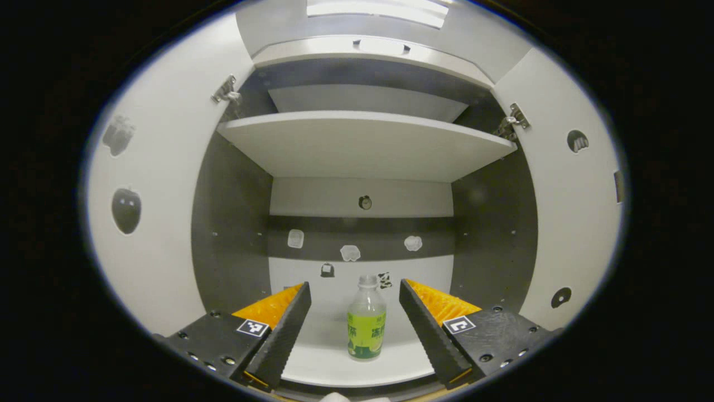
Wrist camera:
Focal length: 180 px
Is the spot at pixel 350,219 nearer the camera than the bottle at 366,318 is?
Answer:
Nope
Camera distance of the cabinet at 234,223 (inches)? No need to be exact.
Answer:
10in
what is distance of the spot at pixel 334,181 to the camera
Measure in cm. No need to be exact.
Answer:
44cm
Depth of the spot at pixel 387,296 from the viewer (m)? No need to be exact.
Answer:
0.41m
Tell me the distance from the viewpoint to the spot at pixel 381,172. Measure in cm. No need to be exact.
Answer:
40cm
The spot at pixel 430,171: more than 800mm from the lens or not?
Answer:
Nope
